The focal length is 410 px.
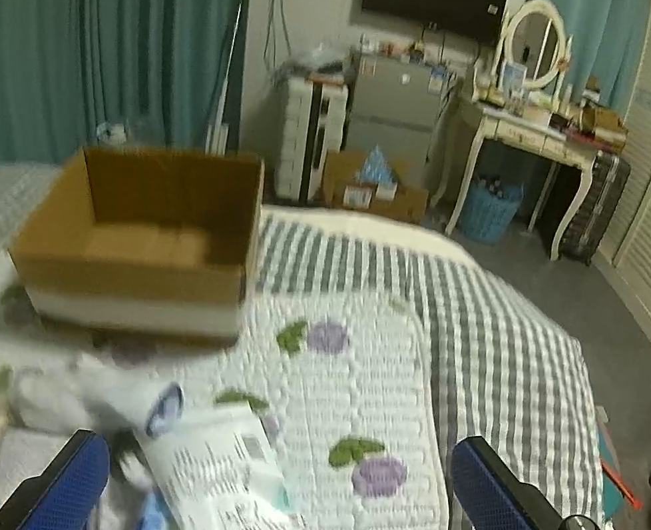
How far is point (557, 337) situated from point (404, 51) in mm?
1740

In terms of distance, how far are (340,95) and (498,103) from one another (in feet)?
2.601

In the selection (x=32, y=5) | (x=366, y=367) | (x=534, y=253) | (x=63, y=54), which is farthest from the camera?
(x=534, y=253)

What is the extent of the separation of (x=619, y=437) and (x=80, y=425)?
1636 mm

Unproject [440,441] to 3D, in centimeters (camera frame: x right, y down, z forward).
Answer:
(10.9, 15.6, 33.9)

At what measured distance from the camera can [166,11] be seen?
5.820 ft

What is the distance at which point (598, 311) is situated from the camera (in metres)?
1.755

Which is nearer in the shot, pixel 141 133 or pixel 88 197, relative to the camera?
pixel 88 197

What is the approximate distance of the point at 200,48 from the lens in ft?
6.339

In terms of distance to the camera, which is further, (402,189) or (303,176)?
(303,176)

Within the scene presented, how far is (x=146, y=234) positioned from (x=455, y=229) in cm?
184.7

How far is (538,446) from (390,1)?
6.650 feet

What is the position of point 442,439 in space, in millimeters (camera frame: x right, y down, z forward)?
(110, 154, 340)

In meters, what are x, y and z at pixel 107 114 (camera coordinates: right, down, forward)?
(-1.226, -0.915, 2.031)

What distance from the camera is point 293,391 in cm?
36.5

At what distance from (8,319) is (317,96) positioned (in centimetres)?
155.5

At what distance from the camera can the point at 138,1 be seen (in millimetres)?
1713

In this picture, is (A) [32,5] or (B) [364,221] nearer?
(B) [364,221]

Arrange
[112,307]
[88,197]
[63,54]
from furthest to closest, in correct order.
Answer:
1. [63,54]
2. [88,197]
3. [112,307]

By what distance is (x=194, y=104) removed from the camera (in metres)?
2.099

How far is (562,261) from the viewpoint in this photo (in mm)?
2097

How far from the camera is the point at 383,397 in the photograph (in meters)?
0.369

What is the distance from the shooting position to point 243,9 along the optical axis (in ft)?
5.871
